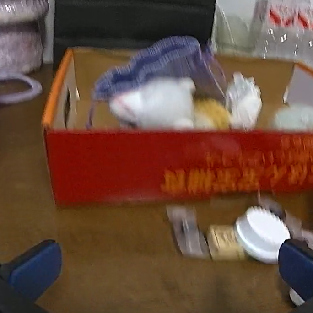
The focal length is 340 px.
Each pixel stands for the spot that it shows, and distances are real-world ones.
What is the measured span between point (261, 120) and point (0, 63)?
0.429 m

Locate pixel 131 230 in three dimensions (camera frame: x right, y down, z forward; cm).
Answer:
(-1.9, 5.5, 25.1)

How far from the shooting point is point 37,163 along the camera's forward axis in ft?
1.049

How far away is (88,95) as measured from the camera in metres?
0.449

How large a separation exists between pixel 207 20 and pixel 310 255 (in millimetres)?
464

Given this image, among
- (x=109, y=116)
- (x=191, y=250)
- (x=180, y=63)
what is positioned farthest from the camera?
(x=109, y=116)

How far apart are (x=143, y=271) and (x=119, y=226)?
0.047m

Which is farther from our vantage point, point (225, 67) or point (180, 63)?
point (225, 67)

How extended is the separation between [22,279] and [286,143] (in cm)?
22.4

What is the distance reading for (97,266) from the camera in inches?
8.62

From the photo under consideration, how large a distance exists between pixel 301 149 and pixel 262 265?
0.348 ft

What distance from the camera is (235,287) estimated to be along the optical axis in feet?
0.690

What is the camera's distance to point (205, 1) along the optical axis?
19.16 inches

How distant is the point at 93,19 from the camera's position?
1.639ft

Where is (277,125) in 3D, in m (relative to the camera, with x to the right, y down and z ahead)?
(0.126, -0.033, 0.342)

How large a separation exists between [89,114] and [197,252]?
24.9cm

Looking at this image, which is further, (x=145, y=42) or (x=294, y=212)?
(x=145, y=42)

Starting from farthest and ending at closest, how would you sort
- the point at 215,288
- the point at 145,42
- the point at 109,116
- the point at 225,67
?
the point at 145,42 > the point at 225,67 > the point at 109,116 > the point at 215,288

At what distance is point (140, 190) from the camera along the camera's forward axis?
0.874 feet

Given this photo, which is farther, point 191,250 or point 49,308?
point 191,250

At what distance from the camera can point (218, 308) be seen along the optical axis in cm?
19.6

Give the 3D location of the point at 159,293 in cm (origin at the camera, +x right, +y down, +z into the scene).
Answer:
(0.1, 8.7, 20.4)

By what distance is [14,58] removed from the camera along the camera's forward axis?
0.525 meters
